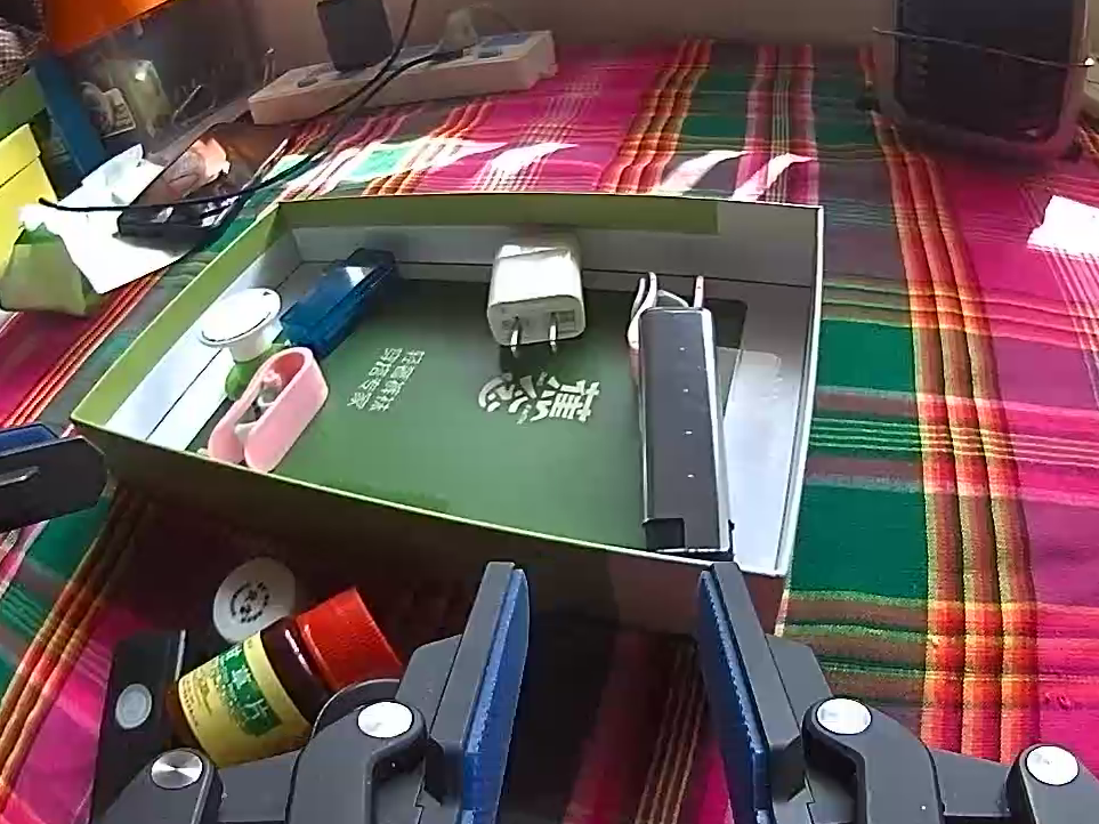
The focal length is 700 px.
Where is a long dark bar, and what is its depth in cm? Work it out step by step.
Pixel: (681, 420)
Opposite edges: (641, 428), (720, 425)
Apparent size = √((720 - 641)² + (428 - 425)²) = 79 px
Physical size ≈ 2.1 cm
Distance from the camera = focal length × physical size / apparent size = 700 × 2.1 / 79 = 18.6 cm
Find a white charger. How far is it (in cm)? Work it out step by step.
Pixel: (539, 295)
Opposite edges: (486, 301), (582, 290)
Apparent size = √((582 - 486)² + (301 - 290)²) = 97 px
Physical size ≈ 3.3 cm
Distance from the camera = focal length × physical size / apparent size = 700 × 3.3 / 97 = 23.8 cm
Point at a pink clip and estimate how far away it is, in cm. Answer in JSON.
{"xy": [274, 406], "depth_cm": 21.6}
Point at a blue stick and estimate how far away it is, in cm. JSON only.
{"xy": [339, 300], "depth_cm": 26.2}
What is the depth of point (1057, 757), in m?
0.063
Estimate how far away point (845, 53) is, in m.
0.465
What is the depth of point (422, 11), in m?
0.562
